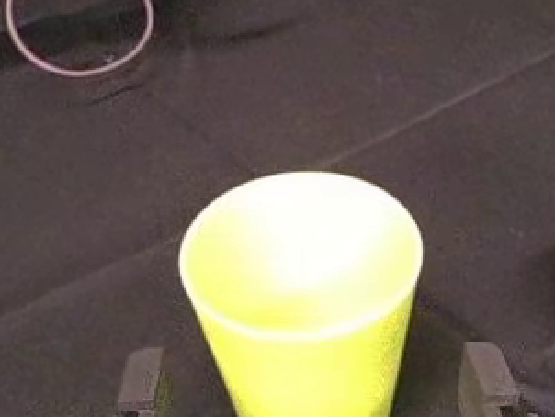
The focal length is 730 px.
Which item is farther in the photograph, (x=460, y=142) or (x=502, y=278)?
(x=460, y=142)

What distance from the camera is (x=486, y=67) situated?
16.35 inches

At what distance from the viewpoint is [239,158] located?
365 mm

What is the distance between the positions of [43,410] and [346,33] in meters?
0.304

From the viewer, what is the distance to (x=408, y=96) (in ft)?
1.303

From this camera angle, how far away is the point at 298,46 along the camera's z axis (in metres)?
0.453

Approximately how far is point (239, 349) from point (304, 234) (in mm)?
54

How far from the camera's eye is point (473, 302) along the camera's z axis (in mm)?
280

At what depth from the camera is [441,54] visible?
43.1cm

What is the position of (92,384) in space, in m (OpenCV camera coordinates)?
(-0.066, 0.063, 0.265)

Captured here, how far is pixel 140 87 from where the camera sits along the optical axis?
1.416ft

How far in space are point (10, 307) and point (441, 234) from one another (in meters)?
0.182

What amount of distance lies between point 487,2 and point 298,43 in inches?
5.31

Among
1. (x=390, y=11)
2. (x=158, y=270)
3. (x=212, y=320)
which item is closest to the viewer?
(x=212, y=320)

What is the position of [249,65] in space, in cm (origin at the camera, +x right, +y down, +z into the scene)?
(-1.8, -8.9, 44.1)

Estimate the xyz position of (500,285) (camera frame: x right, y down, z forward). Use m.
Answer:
(0.087, 0.030, 0.286)

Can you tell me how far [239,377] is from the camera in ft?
0.625

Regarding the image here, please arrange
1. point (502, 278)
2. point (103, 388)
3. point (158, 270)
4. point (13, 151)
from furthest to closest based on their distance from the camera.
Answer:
point (13, 151) → point (158, 270) → point (502, 278) → point (103, 388)

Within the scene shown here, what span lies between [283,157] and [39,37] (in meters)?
0.233

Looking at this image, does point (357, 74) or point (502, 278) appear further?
point (357, 74)

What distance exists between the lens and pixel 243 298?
0.218m

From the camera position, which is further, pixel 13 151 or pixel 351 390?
pixel 13 151

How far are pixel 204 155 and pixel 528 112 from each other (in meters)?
0.170
